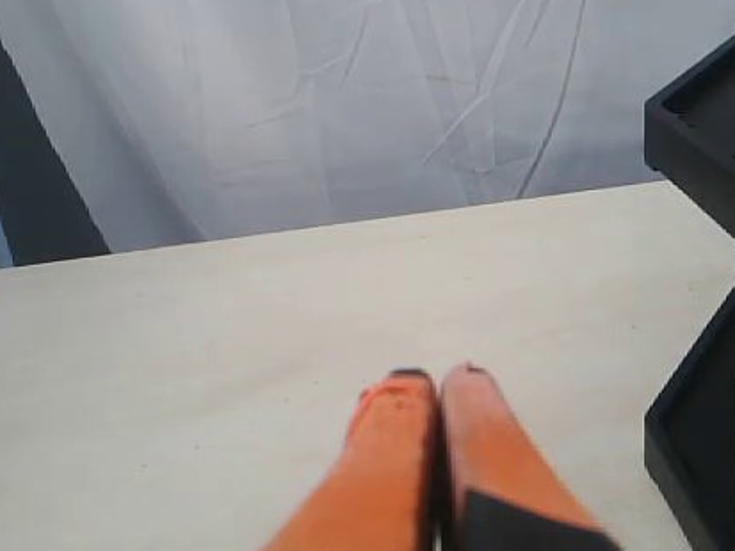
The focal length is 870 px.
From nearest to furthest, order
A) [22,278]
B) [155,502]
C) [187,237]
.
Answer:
[155,502]
[22,278]
[187,237]

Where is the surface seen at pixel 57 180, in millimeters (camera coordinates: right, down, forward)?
(-278, -87, 810)

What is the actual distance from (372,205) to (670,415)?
42.7cm

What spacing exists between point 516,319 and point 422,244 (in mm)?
126

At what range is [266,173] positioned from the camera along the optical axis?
788 millimetres

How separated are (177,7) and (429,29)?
0.206 m

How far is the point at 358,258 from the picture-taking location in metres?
0.653

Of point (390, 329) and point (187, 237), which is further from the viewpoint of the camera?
point (187, 237)

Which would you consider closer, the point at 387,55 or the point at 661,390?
the point at 661,390

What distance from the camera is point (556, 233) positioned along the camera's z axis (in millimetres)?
648

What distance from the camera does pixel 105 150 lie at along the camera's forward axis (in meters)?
0.774

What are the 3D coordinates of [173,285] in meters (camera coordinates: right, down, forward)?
(-0.140, 0.006, 0.652)

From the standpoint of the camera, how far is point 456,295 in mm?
589

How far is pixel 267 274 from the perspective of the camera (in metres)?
0.648

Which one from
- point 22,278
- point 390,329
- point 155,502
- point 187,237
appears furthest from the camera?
point 187,237

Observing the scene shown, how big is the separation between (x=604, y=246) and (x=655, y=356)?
13.3 cm

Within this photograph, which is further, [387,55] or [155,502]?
[387,55]

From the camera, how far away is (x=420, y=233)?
67.5 cm

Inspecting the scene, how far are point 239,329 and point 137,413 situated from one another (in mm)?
91

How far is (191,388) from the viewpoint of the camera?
1.763 feet

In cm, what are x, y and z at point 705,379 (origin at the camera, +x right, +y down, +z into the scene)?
(17.4, 5.4, 44.9)

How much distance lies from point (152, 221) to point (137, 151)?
7.1cm

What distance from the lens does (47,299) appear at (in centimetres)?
65.6
